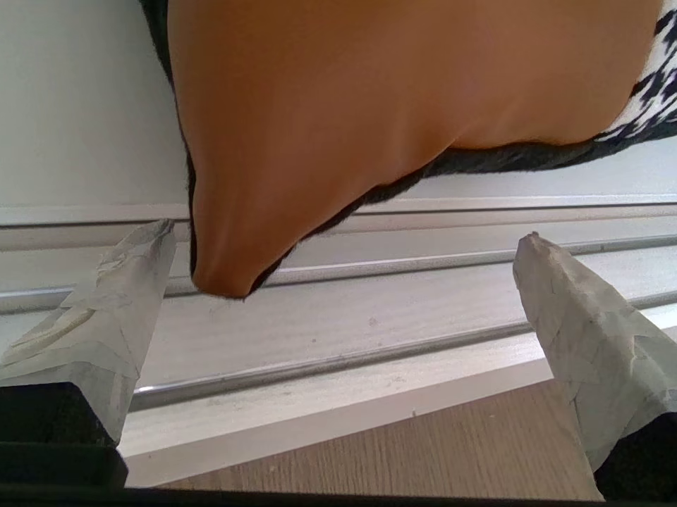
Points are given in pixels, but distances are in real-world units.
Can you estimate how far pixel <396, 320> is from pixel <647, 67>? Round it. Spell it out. Sixteen centimetres.
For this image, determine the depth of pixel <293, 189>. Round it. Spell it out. Thirteen centimetres.
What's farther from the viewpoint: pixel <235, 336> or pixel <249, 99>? Pixel <235, 336>.
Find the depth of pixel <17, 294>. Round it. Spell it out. Seventeen centimetres.
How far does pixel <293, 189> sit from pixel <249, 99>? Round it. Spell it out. Three centimetres.
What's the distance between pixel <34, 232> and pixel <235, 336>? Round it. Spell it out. Nine centimetres.
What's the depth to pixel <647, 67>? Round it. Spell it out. Twenty centimetres.
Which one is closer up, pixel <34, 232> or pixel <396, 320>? Pixel <34, 232>.
